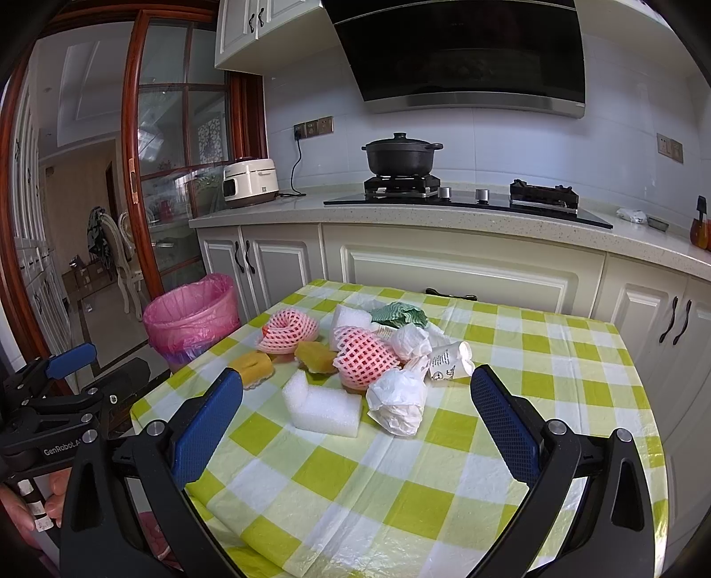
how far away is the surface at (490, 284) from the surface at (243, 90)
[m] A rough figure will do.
1.7
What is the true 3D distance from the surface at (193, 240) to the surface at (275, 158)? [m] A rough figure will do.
0.7
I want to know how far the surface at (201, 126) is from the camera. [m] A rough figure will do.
1.1
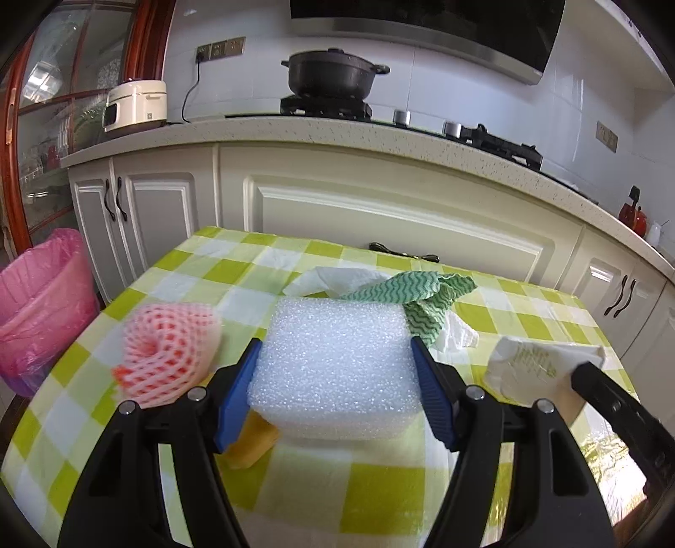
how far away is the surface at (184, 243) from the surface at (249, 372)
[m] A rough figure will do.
0.4
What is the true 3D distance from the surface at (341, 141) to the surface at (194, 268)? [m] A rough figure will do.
0.3
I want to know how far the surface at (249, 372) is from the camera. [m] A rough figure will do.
0.1
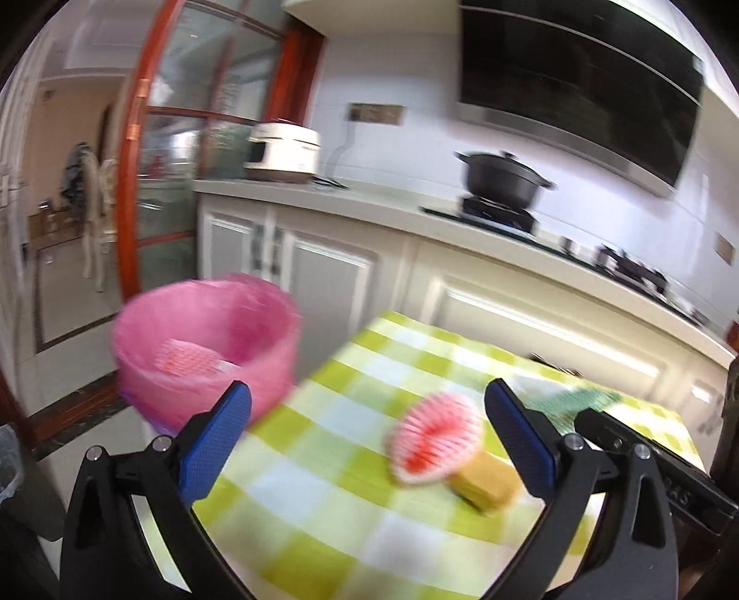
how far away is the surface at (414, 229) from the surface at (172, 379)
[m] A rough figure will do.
0.5
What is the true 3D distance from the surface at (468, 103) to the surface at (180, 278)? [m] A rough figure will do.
1.3
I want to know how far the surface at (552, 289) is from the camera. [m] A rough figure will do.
0.5
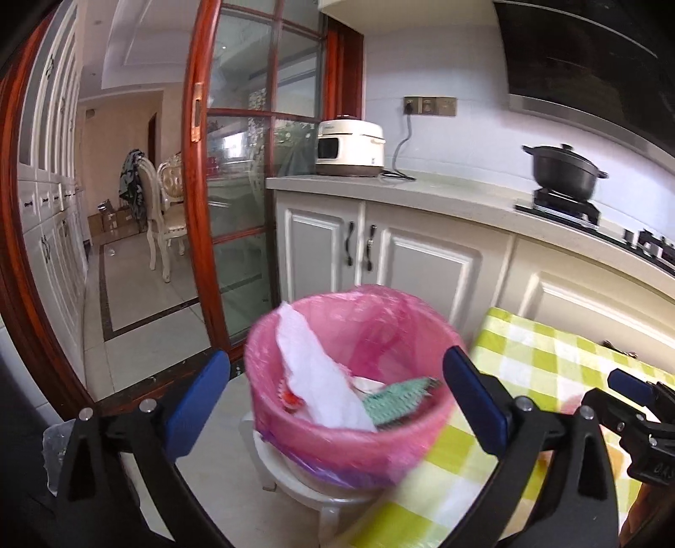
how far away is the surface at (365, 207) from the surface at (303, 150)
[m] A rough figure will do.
0.7
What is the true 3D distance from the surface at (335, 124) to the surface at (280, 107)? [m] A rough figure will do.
0.3
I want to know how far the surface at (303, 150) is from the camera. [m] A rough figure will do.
1.1
